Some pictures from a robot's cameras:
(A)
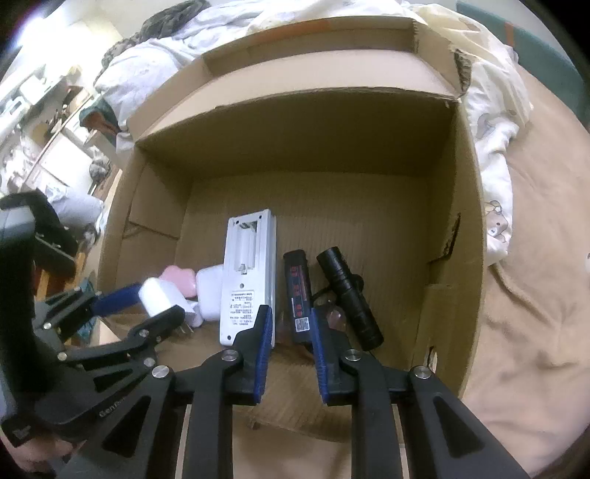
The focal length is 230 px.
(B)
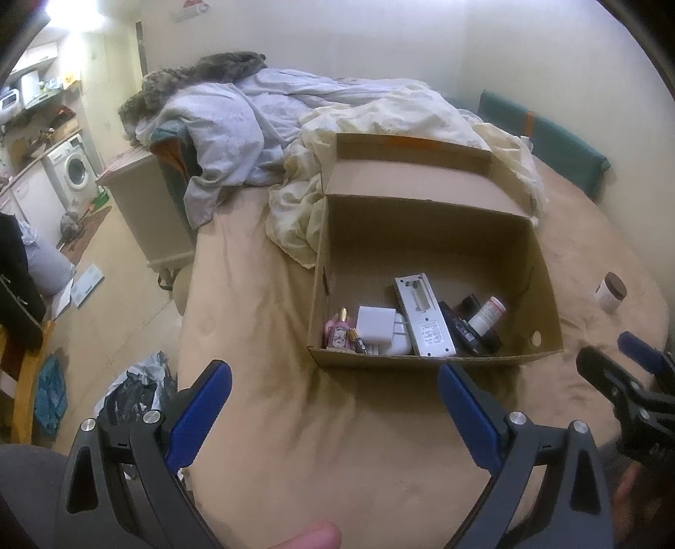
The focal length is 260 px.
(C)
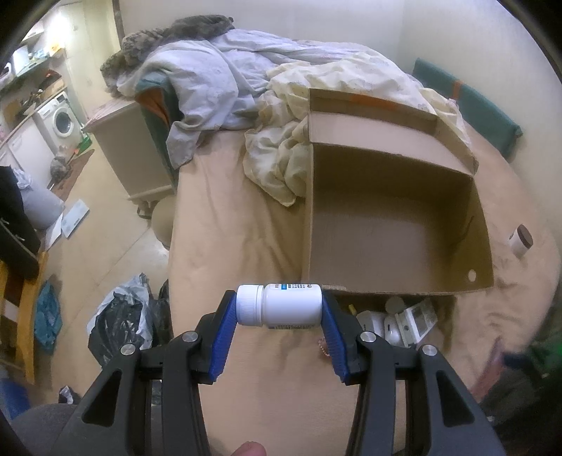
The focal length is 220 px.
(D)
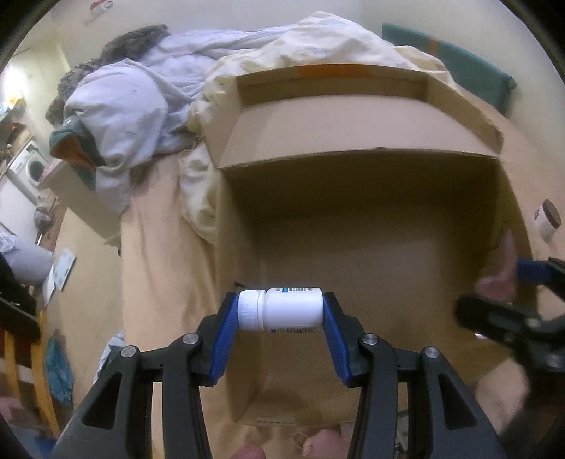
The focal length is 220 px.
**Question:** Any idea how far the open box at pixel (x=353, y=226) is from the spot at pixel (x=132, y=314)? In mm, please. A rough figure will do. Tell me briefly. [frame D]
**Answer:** Best guess: 315 millimetres.

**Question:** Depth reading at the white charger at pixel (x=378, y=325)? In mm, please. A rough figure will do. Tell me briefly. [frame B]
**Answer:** 283 millimetres or so.

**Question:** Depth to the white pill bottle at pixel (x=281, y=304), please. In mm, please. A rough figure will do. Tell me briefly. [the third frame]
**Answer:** Somewhere near 105 millimetres.

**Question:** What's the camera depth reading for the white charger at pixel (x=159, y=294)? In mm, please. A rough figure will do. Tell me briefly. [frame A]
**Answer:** Estimated at 166 millimetres.

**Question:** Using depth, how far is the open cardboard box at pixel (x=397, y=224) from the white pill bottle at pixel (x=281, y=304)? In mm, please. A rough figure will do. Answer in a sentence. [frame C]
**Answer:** They're about 305 millimetres apart.

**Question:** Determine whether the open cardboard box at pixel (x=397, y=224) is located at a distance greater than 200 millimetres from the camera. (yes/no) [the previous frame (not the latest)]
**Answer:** yes

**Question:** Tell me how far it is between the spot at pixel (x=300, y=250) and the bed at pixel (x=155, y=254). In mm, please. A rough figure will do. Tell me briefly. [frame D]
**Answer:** Just about 209 millimetres.

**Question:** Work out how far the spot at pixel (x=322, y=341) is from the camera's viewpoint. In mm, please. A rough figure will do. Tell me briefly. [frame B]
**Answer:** Maybe 295 millimetres.

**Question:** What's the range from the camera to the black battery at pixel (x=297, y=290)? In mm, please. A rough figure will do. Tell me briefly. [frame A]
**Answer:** 180 millimetres or so.

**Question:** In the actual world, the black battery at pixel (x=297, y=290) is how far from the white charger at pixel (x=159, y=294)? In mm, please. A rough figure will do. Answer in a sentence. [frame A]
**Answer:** It comes to 117 millimetres.

